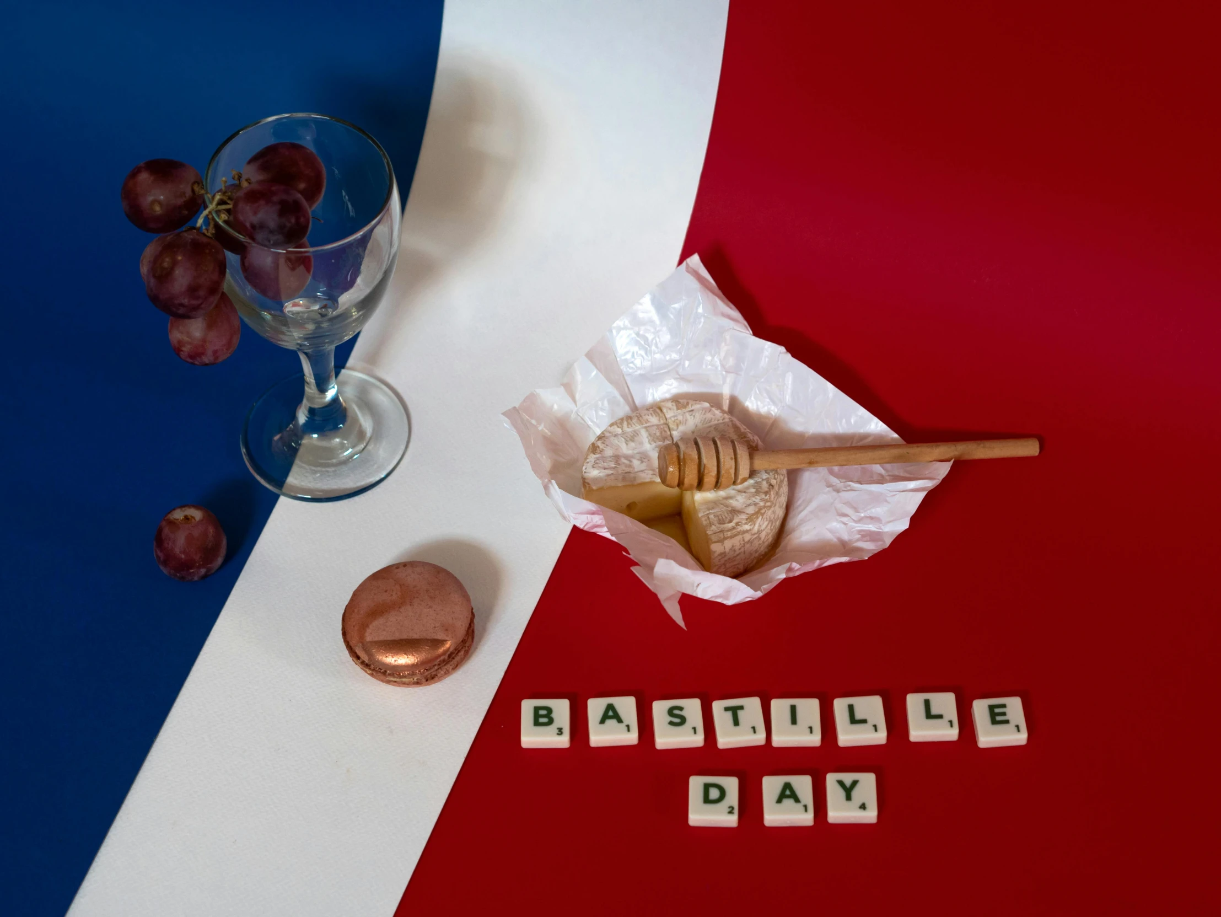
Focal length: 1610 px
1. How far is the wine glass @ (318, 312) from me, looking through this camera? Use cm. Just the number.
54.9
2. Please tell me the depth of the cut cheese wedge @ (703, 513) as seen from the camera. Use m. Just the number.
0.582
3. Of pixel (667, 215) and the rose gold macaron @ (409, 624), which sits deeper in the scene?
pixel (667, 215)
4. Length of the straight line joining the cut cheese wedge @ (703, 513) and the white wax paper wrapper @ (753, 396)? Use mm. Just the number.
71
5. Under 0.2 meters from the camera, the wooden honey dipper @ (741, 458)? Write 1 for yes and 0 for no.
0
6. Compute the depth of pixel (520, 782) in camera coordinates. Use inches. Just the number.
21.9
